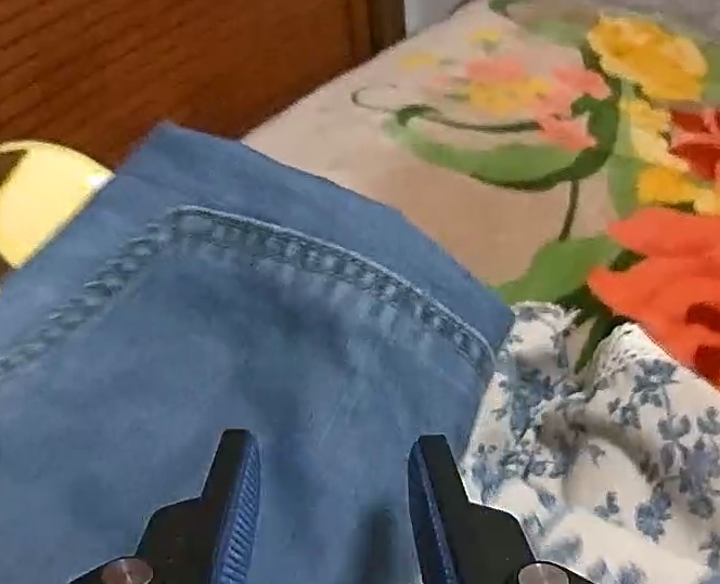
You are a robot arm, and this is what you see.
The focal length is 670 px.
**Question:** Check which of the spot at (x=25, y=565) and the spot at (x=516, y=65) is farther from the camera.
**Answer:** The spot at (x=516, y=65).

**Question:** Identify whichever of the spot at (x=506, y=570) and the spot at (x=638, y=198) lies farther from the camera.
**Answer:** The spot at (x=638, y=198).

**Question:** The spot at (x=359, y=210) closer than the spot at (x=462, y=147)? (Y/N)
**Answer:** Y.

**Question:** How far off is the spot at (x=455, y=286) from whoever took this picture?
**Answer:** About 17.4 centimetres.

